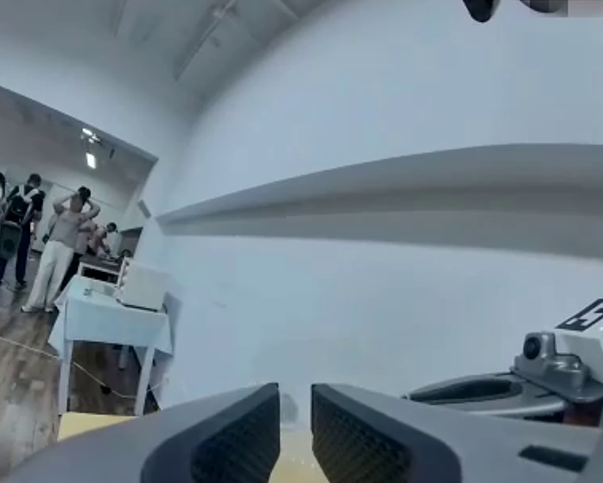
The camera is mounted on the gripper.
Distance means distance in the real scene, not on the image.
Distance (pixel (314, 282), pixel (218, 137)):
137.2 cm
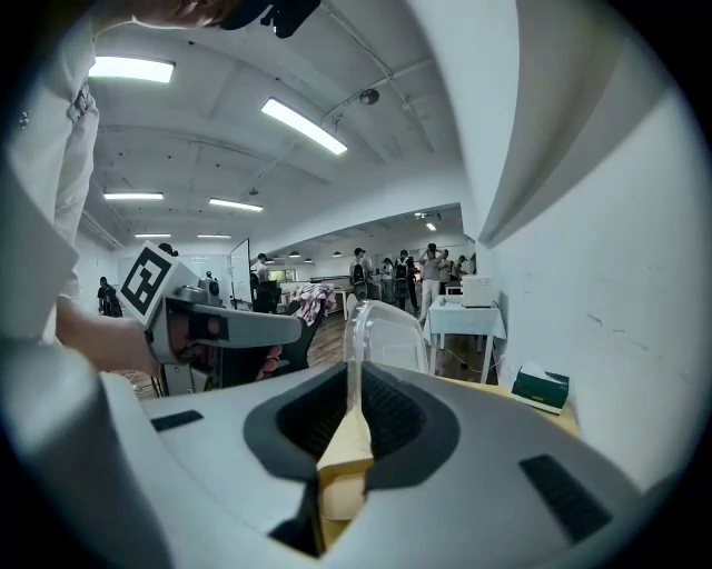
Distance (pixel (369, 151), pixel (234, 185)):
322.7 cm
